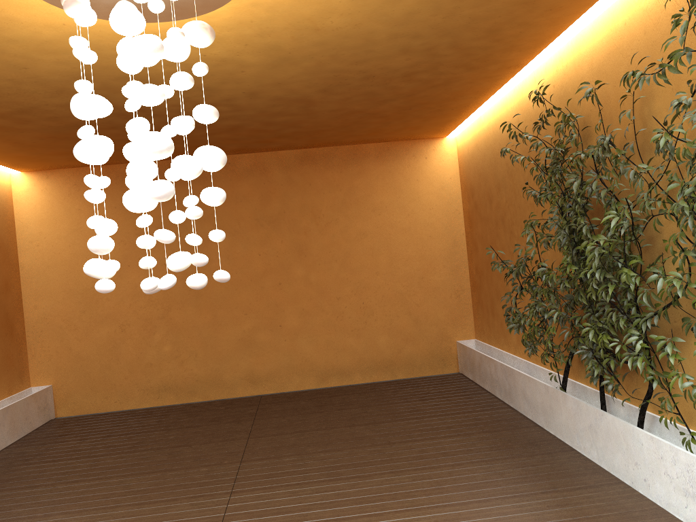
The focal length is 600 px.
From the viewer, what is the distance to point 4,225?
701 centimetres

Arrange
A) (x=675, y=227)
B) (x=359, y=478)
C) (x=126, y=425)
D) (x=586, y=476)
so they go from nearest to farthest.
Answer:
1. (x=675, y=227)
2. (x=586, y=476)
3. (x=359, y=478)
4. (x=126, y=425)

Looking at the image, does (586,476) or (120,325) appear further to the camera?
(120,325)

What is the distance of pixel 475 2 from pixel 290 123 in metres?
2.90

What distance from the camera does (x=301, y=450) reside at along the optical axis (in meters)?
5.01

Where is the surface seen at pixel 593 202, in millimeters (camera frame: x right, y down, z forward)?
(1752, -419, 4298)

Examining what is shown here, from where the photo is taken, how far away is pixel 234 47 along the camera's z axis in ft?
12.9

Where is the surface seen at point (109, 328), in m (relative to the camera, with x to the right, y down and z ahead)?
(-2.91, 0.83, 7.36)

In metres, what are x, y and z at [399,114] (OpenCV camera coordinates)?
(0.53, -1.51, 6.22)

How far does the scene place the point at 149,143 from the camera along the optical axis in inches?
95.5

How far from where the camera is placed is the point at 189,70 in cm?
428

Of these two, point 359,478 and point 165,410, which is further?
point 165,410

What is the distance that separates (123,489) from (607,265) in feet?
12.3

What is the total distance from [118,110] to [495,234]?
3930 mm

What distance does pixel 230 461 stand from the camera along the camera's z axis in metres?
4.90

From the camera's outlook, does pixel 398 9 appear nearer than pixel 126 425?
Yes

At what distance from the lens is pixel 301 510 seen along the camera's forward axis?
379 cm

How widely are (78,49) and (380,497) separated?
3065 mm

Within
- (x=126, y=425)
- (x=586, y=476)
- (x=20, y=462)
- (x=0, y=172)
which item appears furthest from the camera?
(x=0, y=172)

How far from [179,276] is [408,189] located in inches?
120

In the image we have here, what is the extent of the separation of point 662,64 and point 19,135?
209 inches

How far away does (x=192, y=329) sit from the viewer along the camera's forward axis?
7.43 metres

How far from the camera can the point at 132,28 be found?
265 cm
